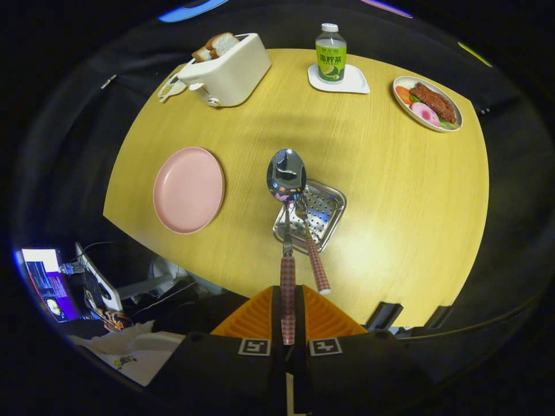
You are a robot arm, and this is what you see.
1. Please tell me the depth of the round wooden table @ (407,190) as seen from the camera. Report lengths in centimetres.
About 30.2 cm
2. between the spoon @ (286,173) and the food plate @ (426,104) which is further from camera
The food plate
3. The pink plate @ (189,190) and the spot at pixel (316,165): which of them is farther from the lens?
The pink plate @ (189,190)
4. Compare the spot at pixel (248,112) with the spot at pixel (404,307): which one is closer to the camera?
The spot at pixel (404,307)
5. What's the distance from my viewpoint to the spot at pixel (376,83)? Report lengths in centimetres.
About 33.1 cm
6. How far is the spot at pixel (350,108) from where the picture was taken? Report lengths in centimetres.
About 34.2 cm
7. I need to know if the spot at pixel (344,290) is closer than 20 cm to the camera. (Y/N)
N
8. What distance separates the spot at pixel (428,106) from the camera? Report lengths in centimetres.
About 27.4 cm
